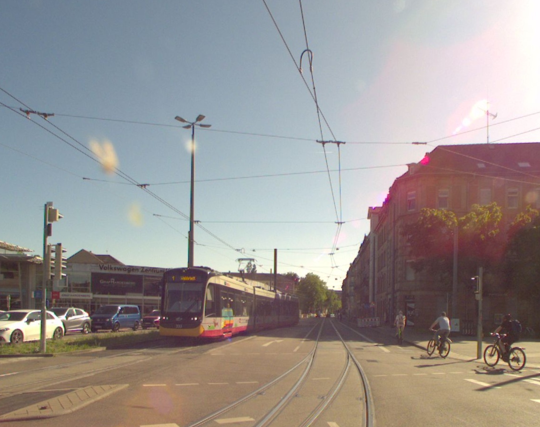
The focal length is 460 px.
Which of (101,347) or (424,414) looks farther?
(101,347)

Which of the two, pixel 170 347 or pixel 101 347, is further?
pixel 170 347

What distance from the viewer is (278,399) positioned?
811 centimetres

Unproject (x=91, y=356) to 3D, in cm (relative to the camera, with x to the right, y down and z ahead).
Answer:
(-613, 477, 1485)

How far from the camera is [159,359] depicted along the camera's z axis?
1445 cm

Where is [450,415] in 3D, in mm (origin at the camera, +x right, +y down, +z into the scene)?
(2878, 3149, 6879)

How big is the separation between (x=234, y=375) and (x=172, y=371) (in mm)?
1708

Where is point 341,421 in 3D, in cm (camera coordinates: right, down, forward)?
(107, 303, 638)

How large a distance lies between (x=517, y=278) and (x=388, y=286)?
1814 cm

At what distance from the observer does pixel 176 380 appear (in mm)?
10169

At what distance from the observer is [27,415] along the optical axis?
20.5 feet

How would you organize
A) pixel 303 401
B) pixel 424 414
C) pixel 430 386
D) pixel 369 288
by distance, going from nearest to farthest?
1. pixel 424 414
2. pixel 303 401
3. pixel 430 386
4. pixel 369 288

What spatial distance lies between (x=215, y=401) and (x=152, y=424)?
2004mm

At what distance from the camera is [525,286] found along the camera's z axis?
3778 centimetres

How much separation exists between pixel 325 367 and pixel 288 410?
657 cm

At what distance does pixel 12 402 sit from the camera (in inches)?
308

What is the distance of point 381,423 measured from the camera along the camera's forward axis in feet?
21.1

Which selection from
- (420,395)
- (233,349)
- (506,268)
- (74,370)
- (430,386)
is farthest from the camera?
(506,268)

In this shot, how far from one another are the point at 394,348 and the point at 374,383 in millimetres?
12128

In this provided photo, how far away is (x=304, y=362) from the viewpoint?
1473cm

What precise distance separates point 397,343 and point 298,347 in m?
8.58

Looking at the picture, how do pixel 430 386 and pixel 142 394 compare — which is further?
pixel 430 386

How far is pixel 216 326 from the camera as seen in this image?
20606 millimetres
